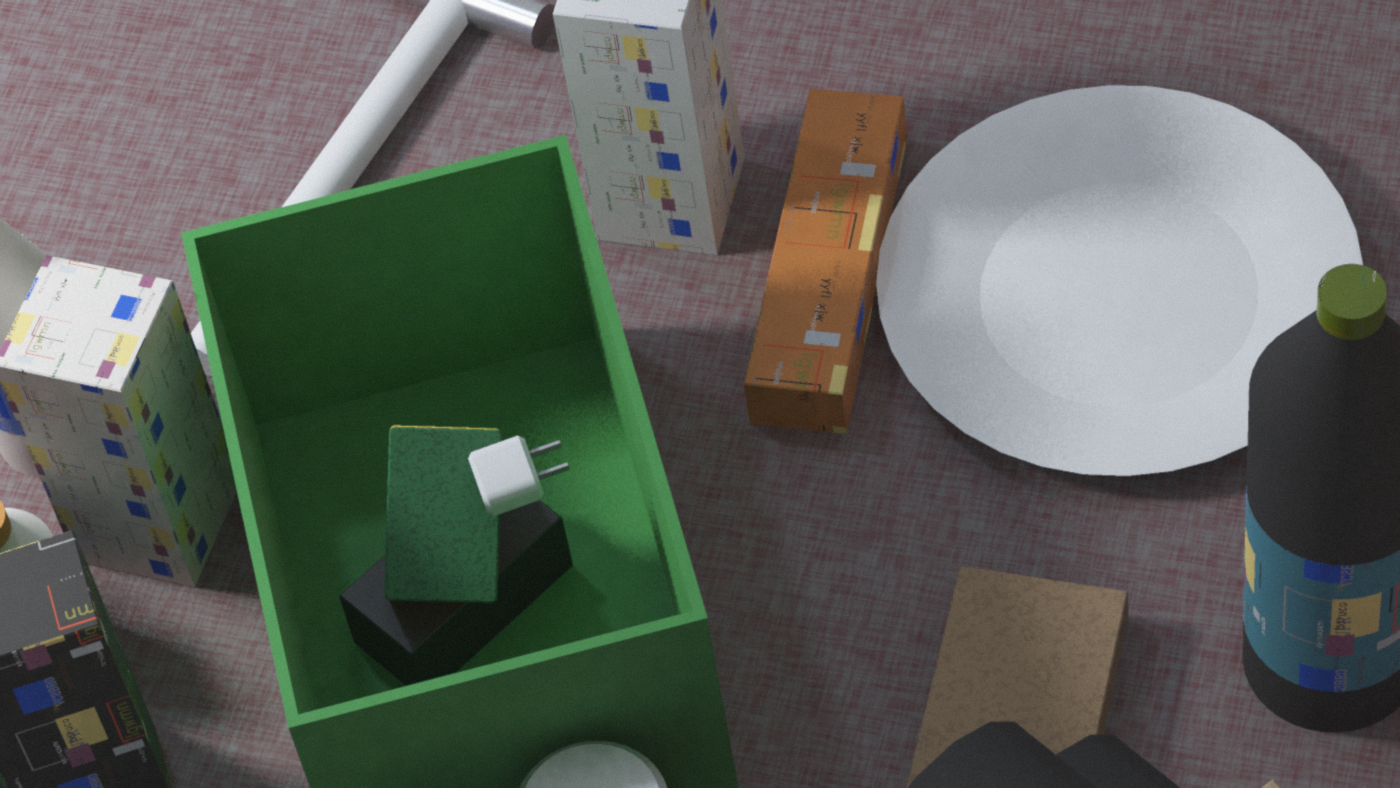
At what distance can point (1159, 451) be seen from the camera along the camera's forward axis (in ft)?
6.845

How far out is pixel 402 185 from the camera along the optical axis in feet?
6.690

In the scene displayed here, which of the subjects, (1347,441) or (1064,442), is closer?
(1347,441)

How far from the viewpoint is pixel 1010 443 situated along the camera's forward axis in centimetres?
209.5

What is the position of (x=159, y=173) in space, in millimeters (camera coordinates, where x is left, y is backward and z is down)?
(305, -2279, -124)

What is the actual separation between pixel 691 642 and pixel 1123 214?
17.23 inches

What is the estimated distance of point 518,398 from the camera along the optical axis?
2162 mm

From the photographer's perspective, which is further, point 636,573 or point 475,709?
point 636,573

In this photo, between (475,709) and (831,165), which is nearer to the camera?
(475,709)

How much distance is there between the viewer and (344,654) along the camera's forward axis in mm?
2081

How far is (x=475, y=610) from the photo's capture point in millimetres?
2046

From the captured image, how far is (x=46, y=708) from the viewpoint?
6.310 ft

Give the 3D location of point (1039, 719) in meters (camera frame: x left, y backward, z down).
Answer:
(-0.167, -1.992, 0.160)

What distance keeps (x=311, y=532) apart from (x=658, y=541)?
0.194 metres

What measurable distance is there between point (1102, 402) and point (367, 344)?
389 mm

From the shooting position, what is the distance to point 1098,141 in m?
2.212

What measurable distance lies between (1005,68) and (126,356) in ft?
1.828

